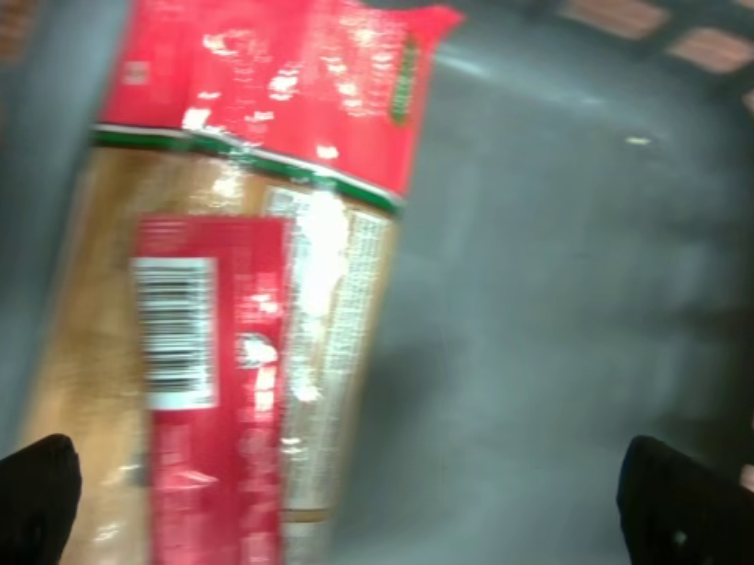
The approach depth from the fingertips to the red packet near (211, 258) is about 3.3 centimeters.
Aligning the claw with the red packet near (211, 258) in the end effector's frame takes 2.8 centimeters left and 2.8 centimeters up.
